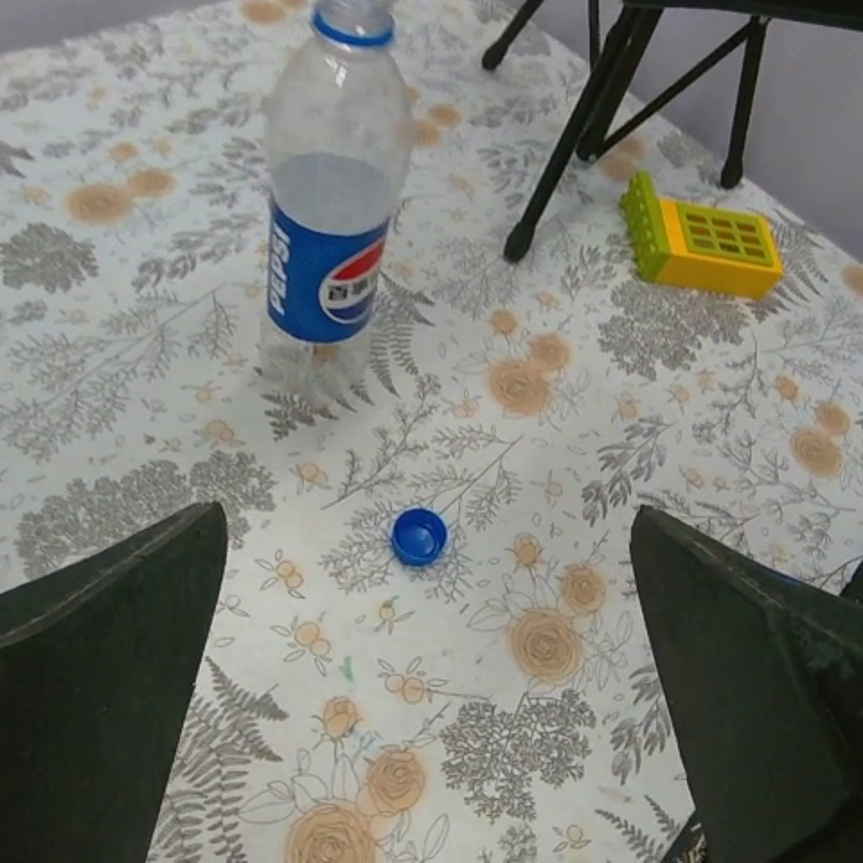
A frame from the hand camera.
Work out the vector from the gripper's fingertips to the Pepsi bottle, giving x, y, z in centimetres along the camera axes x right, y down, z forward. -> (-3.7, -14.2, 12.9)
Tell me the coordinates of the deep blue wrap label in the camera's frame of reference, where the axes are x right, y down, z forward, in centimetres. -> (-5.3, -7.8, 33.6)
